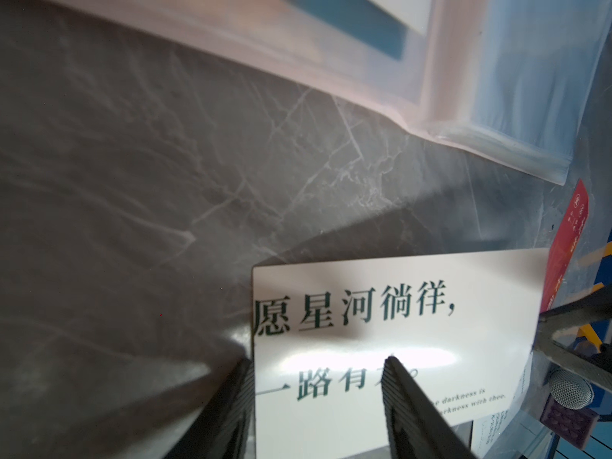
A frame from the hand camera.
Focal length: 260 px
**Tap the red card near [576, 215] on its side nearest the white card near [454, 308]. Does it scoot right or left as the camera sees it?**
right

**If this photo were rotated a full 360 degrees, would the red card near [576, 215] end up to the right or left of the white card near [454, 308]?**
right

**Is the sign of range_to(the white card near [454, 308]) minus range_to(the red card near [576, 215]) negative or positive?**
negative

